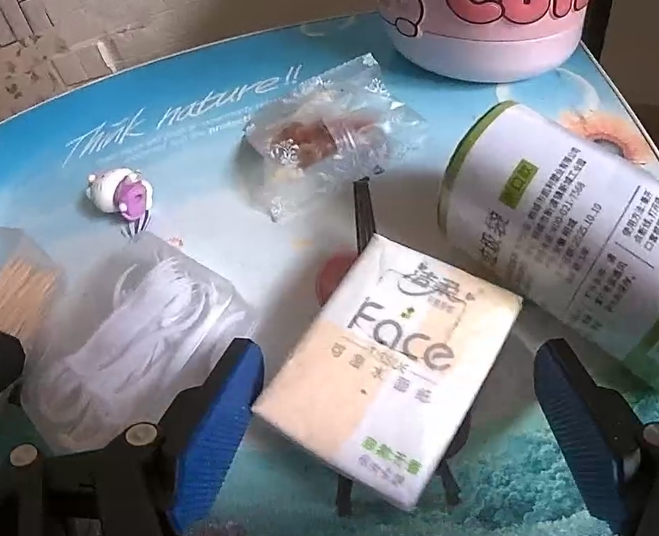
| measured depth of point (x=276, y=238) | 162 millimeters. |
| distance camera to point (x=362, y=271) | 122 millimeters. |
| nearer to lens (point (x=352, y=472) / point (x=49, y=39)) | Point (x=352, y=472). |
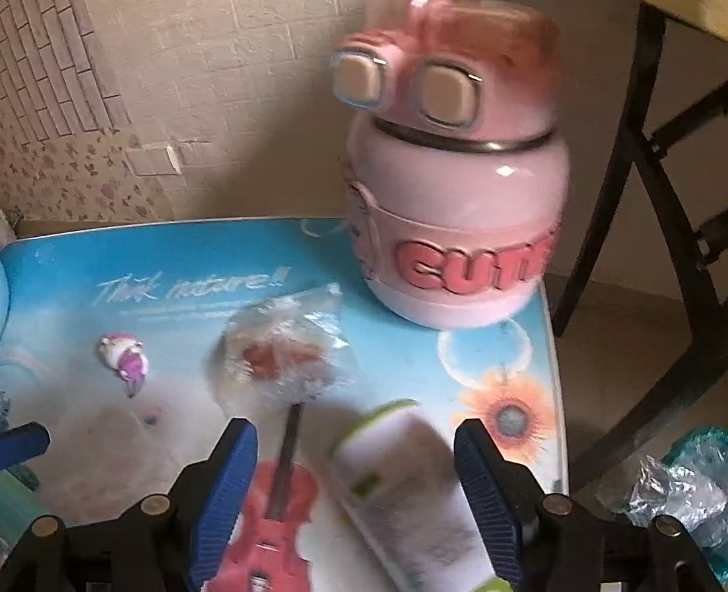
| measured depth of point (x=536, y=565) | 58 millimeters. |
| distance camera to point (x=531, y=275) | 174 millimeters. |
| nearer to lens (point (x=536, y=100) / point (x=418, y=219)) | Point (x=536, y=100). |
